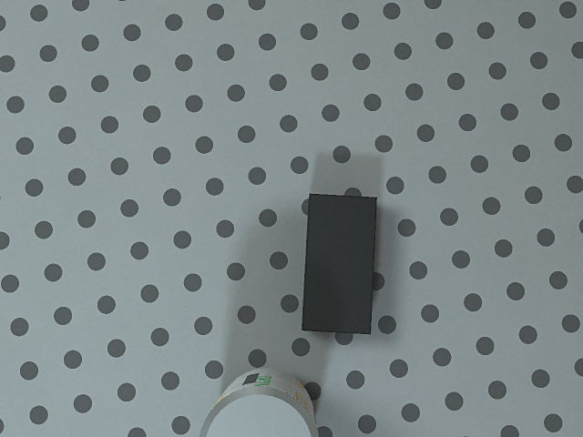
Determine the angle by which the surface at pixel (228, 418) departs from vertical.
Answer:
90 degrees
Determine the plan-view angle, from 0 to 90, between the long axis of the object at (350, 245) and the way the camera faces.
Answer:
3 degrees
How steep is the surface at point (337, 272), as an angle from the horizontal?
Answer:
0 degrees
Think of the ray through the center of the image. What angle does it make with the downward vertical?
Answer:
6 degrees
